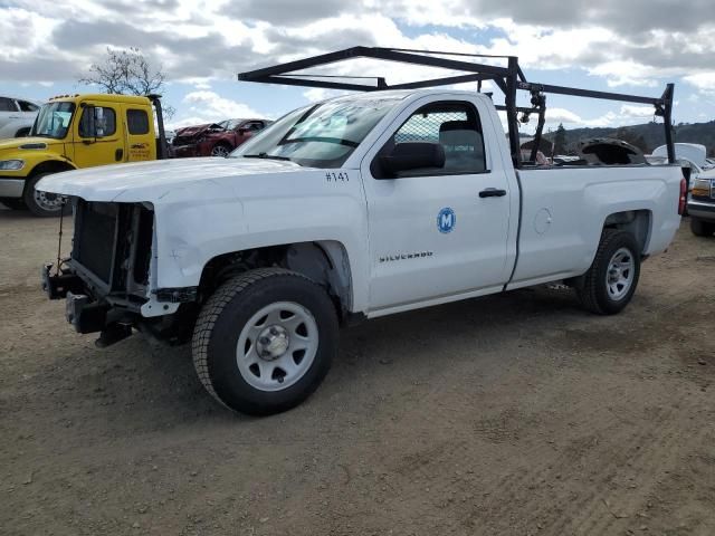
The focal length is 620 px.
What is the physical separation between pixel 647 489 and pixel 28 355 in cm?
409

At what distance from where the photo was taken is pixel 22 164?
11273mm

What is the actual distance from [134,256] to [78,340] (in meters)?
1.89

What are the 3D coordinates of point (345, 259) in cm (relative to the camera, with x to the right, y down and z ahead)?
(-7, -5, 377)

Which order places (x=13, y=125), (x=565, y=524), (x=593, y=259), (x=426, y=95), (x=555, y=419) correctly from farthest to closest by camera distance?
(x=13, y=125) > (x=593, y=259) > (x=426, y=95) > (x=555, y=419) > (x=565, y=524)

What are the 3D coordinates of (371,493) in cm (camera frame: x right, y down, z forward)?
(6, 102, 283)

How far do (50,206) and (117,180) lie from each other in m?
9.15

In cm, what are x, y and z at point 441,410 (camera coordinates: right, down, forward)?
(50, 84, 368)

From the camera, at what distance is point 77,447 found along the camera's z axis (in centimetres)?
326

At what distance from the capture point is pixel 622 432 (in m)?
3.40

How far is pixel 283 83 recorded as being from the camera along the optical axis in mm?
5156

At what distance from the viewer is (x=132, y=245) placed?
11.1 ft

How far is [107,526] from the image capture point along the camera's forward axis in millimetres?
2594

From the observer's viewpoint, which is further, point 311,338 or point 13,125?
point 13,125

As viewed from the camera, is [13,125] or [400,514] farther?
[13,125]

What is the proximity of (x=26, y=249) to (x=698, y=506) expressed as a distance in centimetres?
843

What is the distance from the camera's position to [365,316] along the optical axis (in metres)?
3.96

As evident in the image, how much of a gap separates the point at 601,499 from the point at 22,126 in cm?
1656

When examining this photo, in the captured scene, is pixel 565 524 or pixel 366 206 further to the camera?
pixel 366 206

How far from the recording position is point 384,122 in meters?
3.96

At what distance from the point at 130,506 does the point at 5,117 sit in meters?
15.7

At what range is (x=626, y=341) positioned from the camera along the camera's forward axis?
499cm

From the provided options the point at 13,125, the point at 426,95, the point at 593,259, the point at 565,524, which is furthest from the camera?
the point at 13,125
